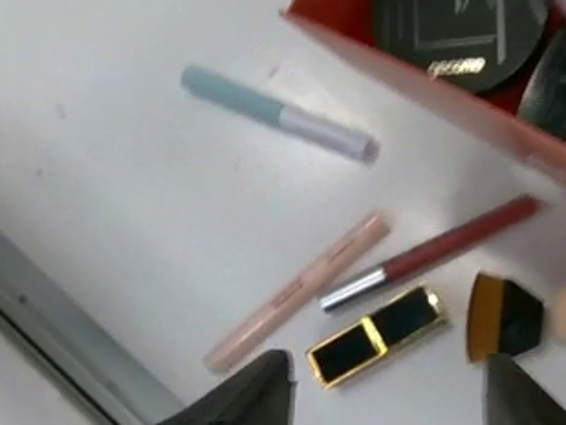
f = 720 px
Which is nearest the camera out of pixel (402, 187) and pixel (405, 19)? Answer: pixel (405, 19)
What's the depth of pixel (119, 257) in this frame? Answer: approx. 18.0 in
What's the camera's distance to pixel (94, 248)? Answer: approx. 18.2 in
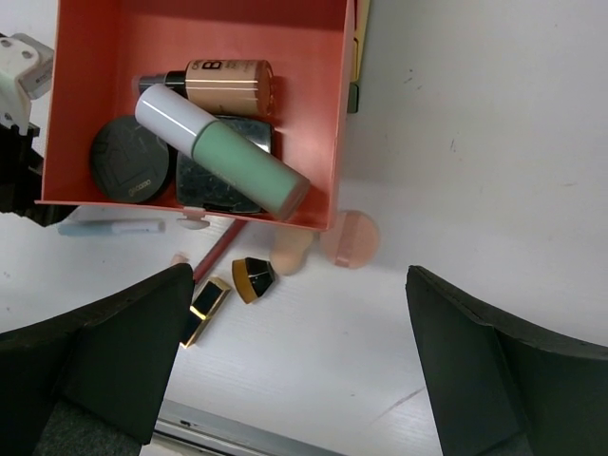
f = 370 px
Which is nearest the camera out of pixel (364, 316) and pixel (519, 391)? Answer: pixel (519, 391)
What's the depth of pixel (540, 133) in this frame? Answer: approx. 15.1 in
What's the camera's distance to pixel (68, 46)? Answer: approx. 9.4 in
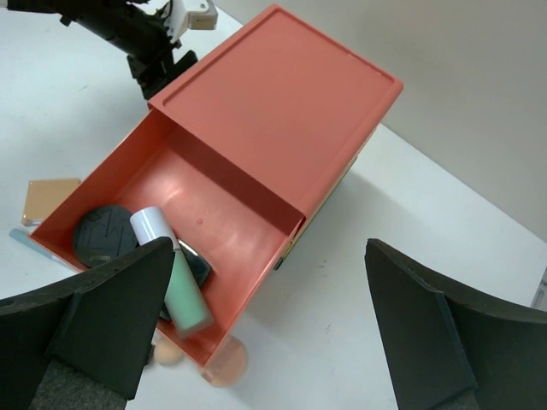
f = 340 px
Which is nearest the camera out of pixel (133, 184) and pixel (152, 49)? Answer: pixel (133, 184)
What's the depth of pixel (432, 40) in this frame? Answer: approx. 18.0 in
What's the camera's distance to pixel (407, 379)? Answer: approx. 3.9 in
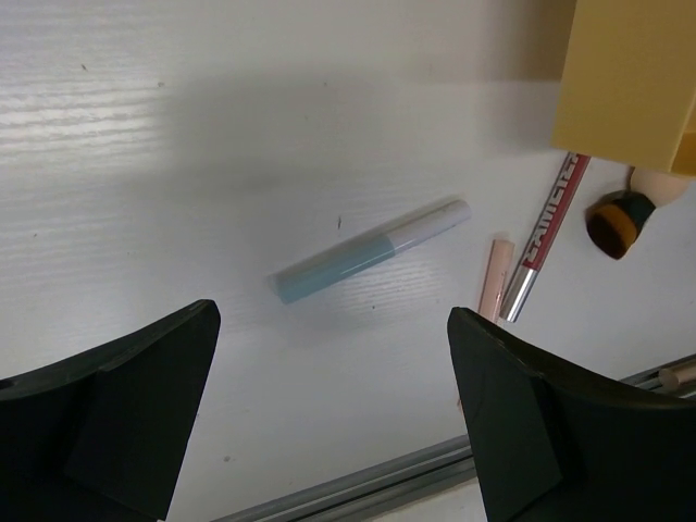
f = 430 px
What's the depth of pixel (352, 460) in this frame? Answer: approx. 11.8 in
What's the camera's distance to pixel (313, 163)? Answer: approx. 8.9 in
